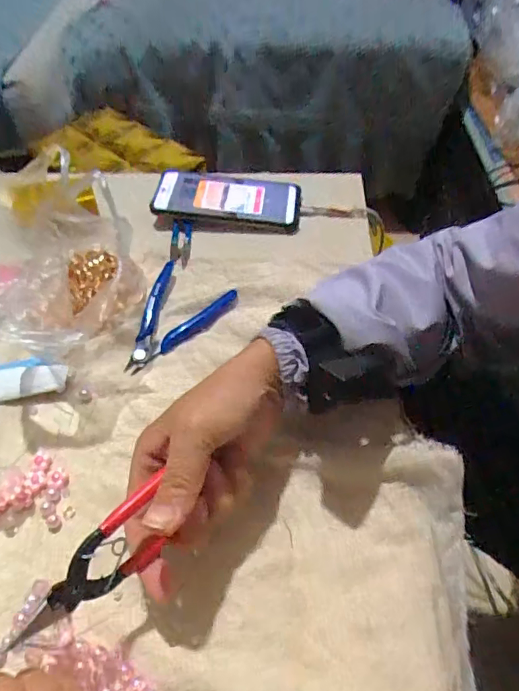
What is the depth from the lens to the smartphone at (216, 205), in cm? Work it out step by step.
Edges: (154, 193), (301, 208)
Real span across the line of sight ≈ 16.5 cm
Span in the image = √((301 − 154)² + (208 − 193)²) = 148 px
Focal length ≈ 500 px
Distance from the camera = focal length × real span ÷ span in the image = 500 × 16.5 ÷ 148 = 55.7 cm
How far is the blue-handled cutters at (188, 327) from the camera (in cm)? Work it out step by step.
Edges: (173, 262), (125, 369)
Real span across the line of sight ≈ 10.7 cm
Span in the image = √((173 − 125)² + (369 − 262)²) = 117 px
Distance from the camera = focal length × real span ÷ span in the image = 500 × 10.7 ÷ 117 = 45.7 cm
